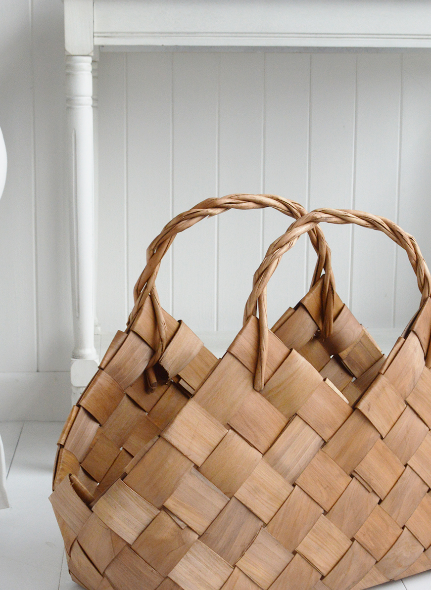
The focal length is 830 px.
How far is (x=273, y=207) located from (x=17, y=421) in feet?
2.87

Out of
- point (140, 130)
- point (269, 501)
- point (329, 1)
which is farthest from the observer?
point (140, 130)

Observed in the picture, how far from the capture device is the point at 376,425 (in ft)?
2.90

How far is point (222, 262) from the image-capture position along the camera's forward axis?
1.57 m

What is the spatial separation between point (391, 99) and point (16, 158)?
71cm

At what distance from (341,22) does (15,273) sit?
76 centimetres

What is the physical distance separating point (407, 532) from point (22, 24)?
1073mm

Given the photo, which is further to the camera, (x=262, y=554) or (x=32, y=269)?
(x=32, y=269)

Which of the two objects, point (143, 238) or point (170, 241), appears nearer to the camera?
point (170, 241)

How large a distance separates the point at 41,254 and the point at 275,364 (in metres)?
0.82

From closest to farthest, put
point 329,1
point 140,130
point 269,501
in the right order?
point 269,501, point 329,1, point 140,130

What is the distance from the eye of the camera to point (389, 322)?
1.60 m

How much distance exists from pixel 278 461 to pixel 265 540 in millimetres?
79

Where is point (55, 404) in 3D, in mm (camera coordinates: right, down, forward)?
(-296, 202, 1574)

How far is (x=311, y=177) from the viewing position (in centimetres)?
155

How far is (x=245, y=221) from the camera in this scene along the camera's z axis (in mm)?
1557

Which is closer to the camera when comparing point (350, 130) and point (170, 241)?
point (170, 241)

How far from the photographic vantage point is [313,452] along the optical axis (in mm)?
857

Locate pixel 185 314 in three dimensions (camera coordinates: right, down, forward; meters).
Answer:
(-0.06, 0.04, 1.59)

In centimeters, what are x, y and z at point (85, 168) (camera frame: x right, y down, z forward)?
(-20, -19, 125)

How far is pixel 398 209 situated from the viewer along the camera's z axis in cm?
157

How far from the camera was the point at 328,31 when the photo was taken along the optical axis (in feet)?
3.92

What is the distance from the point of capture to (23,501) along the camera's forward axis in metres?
1.22
